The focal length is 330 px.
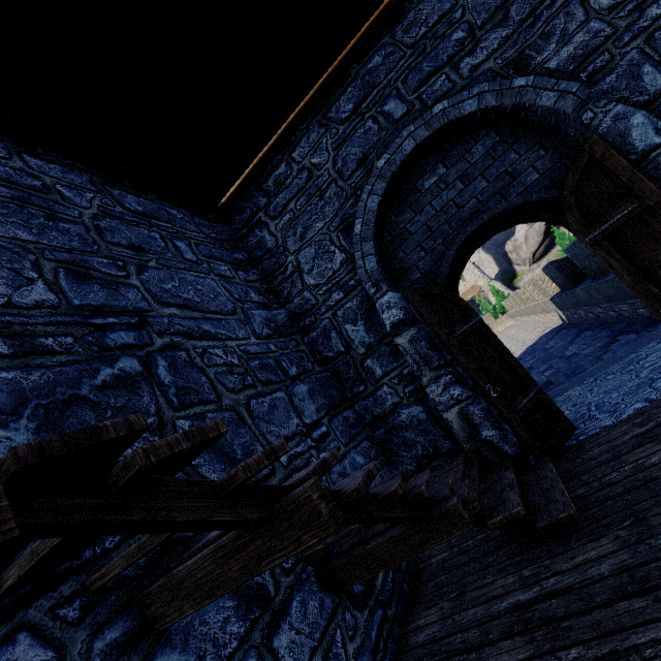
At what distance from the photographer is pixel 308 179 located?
5219 mm

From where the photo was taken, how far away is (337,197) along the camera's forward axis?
5.02 metres

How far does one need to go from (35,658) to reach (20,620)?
0.54 ft

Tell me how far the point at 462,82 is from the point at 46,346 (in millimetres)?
5327

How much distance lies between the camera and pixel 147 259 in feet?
11.9

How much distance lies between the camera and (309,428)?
3.88 m

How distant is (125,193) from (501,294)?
41692 mm

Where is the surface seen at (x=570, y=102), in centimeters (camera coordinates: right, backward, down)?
(272, -375, -258)

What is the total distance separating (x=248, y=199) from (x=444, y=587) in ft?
19.3

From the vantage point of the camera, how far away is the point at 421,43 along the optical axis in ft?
14.7

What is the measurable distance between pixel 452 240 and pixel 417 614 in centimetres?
434

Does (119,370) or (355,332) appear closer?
(119,370)

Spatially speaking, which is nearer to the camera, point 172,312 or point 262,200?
point 172,312

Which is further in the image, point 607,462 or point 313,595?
point 607,462

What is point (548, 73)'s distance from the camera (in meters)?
3.91

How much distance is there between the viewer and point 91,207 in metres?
3.49

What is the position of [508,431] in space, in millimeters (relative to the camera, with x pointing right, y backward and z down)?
(2276, -4223, 1287)

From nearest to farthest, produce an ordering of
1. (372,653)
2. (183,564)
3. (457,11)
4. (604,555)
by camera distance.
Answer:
(183,564), (604,555), (372,653), (457,11)

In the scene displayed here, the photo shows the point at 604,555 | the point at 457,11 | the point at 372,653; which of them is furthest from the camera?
the point at 457,11

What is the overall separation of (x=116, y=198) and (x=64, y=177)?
518 millimetres

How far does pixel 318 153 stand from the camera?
5133mm

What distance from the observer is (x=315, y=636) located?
7.62 feet

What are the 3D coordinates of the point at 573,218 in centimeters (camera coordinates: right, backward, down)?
(300, -407, -138)
